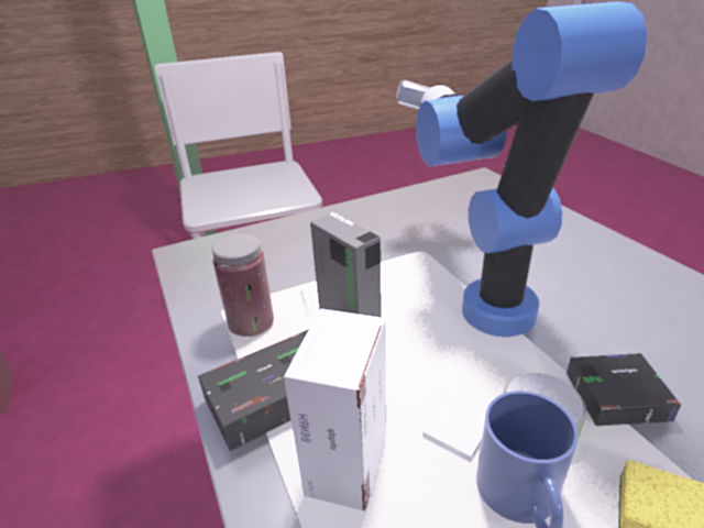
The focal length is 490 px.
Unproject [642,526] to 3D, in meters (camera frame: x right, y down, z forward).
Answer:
(0.249, 0.224, 0.415)

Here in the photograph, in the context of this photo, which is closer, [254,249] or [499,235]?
[499,235]

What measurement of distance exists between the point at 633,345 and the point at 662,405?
0.134 metres

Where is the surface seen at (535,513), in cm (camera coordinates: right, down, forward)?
(16.1, 21.9, 42.6)

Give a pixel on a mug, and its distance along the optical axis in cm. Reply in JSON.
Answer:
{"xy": [516, 474], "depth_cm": 41.3}

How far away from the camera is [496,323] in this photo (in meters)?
0.643

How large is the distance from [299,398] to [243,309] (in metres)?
0.274

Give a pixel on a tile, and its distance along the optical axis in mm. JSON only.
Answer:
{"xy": [455, 428], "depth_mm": 527}

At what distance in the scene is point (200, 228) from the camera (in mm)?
1472

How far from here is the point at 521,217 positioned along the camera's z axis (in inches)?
22.53

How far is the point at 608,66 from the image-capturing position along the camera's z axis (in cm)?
43.0

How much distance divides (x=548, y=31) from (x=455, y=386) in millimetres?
389

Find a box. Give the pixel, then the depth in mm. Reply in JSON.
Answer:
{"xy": [339, 406], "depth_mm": 389}

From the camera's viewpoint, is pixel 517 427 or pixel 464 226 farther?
pixel 464 226

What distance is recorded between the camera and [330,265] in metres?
0.598

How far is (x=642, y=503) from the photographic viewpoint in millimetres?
428

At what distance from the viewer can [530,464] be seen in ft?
1.312

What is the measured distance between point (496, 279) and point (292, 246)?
1.303 ft

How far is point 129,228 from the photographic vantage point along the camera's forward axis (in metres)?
2.468
